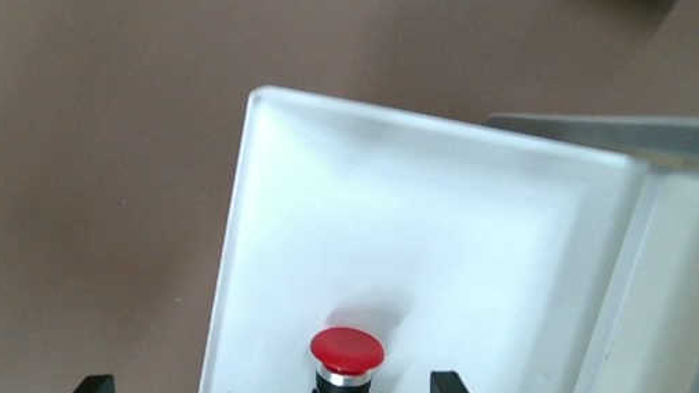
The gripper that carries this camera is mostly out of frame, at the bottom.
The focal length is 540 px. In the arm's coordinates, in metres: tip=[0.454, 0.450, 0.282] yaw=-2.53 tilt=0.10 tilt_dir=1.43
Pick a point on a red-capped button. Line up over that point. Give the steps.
Red-capped button: at (346, 350)
Going straight down, the gripper lands at: (302, 251)
Error right in the picture ≈ 0.024 m
Error up in the picture ≈ -0.045 m
Picture right, in the arm's axes = (cos(yaw), sin(yaw)) = (cos(-2.53), sin(-2.53)) = (-0.819, -0.574)
Picture up, in the arm's axes = (-sin(yaw), cos(yaw)) = (0.574, -0.819)
Move = error right × picture right + error up × picture up = 0.024 × (-0.819, -0.574) + (-0.045) × (0.574, -0.819) = (-0.045, 0.023) m
New position = tip + move = (0.454, 0.450) + (-0.045, 0.023) = (0.409, 0.473) m
Length of the move = √((-0.045)² + 0.023²) = 0.051 m
Lined up to begin with (within 0.02 m)? 0.051 ≥ 0.02, so no
